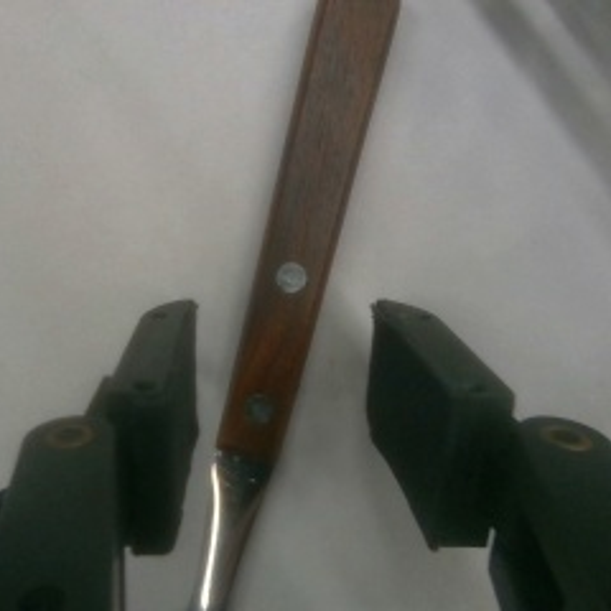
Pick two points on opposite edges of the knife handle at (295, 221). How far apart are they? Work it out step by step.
Real span ≈ 1.4 cm
Edge pixels: (270, 215), (339, 233)
Span in pixels = √((339 − 270)² + (233 − 215)²) = 71 px
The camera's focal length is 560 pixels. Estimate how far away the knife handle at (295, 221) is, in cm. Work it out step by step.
Distance = focal length × real span ÷ span in pixels = 560 × 1.4 ÷ 71 = 11.0 cm
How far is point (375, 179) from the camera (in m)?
0.12
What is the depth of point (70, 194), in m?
0.12
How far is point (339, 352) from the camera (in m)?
0.12
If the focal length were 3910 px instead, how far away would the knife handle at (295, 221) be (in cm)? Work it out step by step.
Distance = focal length × real span ÷ span in pixels = 3910 × 1.4 ÷ 71 = 77.1 cm
